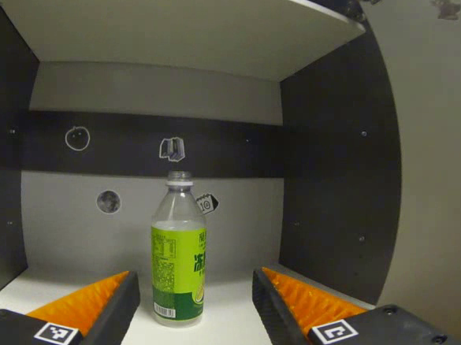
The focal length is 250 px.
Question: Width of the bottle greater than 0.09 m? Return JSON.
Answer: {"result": false}

